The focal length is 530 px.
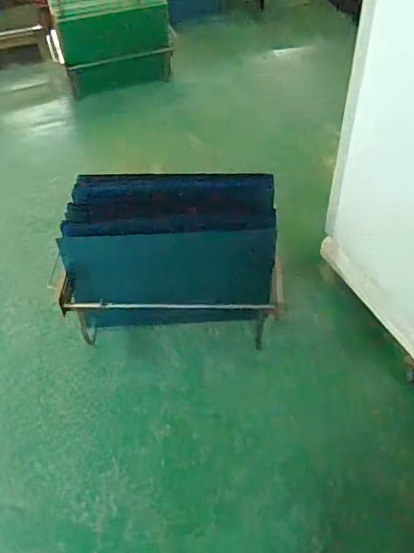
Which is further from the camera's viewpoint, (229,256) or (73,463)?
(229,256)

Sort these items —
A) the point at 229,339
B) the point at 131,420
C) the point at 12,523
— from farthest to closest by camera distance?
the point at 229,339, the point at 131,420, the point at 12,523

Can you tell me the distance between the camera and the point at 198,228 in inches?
72.44

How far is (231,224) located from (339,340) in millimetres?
548

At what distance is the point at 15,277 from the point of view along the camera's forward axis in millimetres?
2016

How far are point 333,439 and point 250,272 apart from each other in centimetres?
58.7

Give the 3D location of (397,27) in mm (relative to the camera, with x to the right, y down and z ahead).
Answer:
(477, -628, 1345)

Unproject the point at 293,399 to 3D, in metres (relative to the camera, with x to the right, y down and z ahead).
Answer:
(0.265, 0.379, 1.676)

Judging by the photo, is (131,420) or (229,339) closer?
(131,420)

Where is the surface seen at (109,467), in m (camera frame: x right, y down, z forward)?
(-0.294, 0.565, 1.578)

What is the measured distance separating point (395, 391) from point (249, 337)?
0.494 meters

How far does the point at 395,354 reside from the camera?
1.776 m

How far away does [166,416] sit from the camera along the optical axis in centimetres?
164.6

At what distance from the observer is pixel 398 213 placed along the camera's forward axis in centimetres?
165.4

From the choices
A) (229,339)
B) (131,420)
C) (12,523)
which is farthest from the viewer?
(229,339)

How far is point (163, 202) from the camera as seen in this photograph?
1.849m

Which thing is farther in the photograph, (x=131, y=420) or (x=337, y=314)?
(x=337, y=314)

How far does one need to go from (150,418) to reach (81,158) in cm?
167.5

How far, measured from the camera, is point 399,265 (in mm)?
1711

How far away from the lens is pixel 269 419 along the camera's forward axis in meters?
1.635

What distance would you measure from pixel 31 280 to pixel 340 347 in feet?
3.789

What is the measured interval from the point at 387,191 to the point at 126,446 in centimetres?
111.7

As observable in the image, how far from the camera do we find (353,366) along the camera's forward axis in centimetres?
183.6
